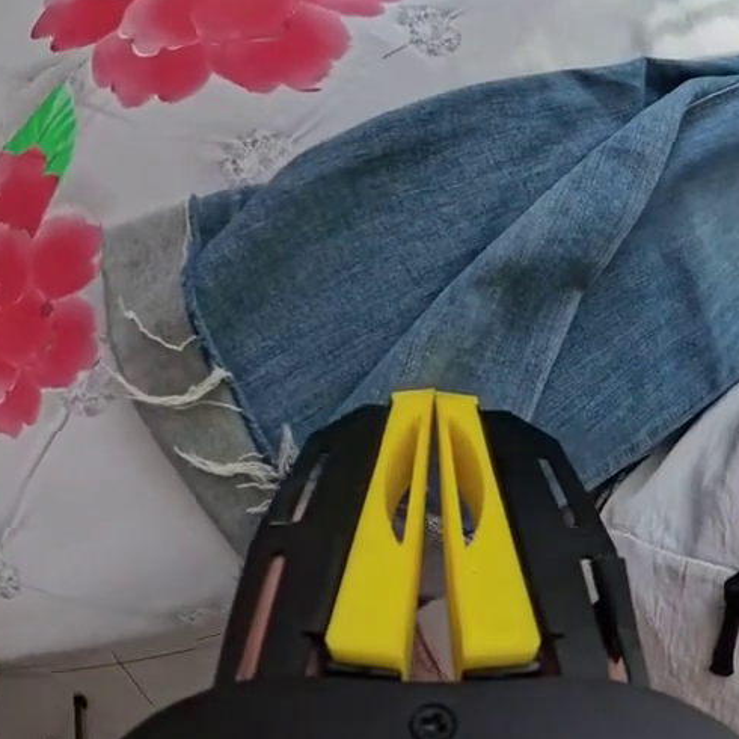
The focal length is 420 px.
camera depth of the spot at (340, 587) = 6.9 centimetres
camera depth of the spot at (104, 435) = 16.4 centimetres
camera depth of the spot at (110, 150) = 15.6 centimetres
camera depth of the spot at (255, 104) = 16.8 centimetres
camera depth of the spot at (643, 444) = 21.4 centimetres
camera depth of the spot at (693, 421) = 23.0 centimetres
